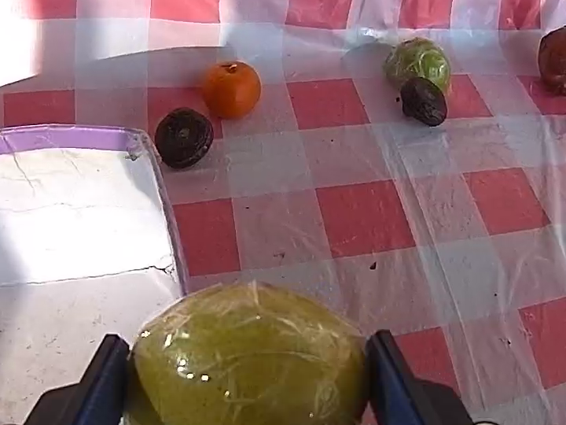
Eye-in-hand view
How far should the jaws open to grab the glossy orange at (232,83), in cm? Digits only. 4.4
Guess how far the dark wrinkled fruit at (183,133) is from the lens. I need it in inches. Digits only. 13.0
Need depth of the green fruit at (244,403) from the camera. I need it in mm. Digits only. 93
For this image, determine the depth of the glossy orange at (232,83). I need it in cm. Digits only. 34.2
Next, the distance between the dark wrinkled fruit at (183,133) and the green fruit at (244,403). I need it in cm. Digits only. 26.0
